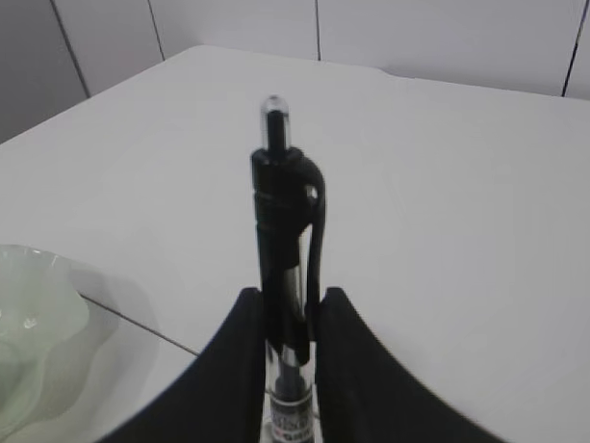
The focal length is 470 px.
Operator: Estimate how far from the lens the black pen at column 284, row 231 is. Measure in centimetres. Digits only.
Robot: 10.2
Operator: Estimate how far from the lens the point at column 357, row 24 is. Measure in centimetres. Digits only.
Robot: 77.9
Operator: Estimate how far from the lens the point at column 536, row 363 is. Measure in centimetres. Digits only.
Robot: 34.5
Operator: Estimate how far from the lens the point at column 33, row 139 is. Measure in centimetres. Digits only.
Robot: 72.1
